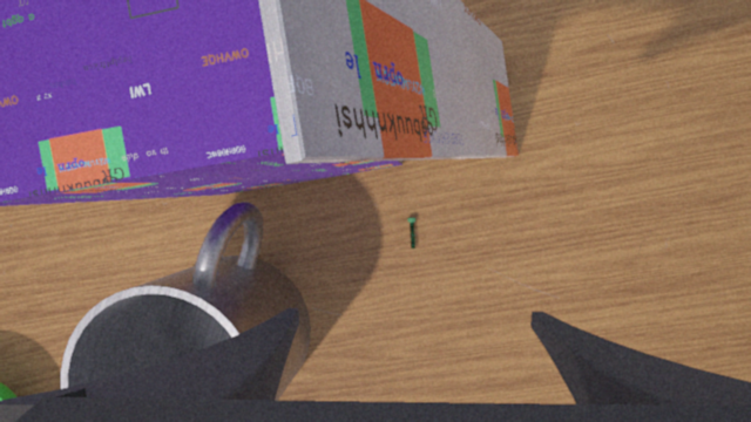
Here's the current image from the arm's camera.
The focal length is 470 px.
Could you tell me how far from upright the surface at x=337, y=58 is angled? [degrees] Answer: Approx. 21°.
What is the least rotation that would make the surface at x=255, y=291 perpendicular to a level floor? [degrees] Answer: Approx. 0°.
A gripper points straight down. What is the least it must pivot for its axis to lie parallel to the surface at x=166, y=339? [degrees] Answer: Approx. 1°.
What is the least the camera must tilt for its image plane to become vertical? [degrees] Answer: Approx. 83°.
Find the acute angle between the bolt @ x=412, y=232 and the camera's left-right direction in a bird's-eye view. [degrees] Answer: Approx. 87°.
